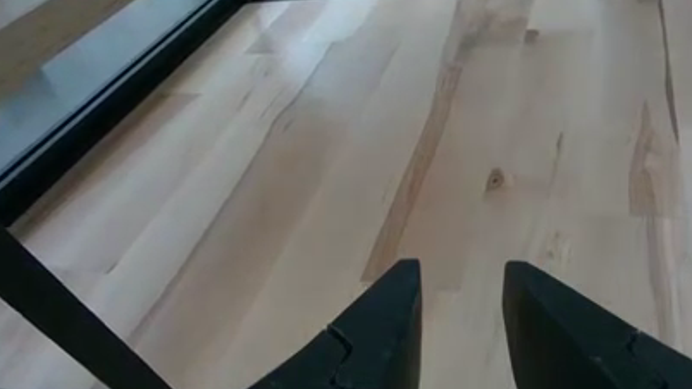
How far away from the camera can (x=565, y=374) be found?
0.236 ft

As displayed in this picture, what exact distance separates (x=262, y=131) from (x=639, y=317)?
0.23 meters

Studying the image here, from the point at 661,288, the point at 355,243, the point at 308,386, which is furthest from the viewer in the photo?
the point at 355,243

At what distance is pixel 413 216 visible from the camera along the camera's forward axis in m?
0.22

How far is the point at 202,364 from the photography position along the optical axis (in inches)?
7.90

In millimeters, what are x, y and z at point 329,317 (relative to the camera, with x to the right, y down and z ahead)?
(-5, 43, 198)

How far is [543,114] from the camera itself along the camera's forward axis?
24.0 centimetres

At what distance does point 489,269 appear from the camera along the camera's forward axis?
18.4cm

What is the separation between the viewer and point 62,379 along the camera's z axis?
21.0cm

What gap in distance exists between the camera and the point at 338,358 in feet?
0.22

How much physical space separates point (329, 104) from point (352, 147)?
0.169 feet

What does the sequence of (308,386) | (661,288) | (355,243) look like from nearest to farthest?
1. (308,386)
2. (661,288)
3. (355,243)

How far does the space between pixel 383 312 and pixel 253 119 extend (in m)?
0.27

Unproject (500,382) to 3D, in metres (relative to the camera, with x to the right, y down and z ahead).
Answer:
(0.045, 0.055, 0.157)

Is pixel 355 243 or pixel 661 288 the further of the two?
pixel 355 243

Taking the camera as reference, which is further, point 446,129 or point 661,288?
point 446,129

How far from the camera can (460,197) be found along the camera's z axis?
0.709 feet

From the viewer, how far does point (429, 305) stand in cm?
18.1

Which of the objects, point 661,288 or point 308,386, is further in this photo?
point 661,288

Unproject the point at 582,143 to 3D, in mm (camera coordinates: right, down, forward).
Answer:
(97, -21, 217)

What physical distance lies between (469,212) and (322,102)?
147 millimetres

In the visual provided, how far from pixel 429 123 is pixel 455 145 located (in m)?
0.02

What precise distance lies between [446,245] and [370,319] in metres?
0.12
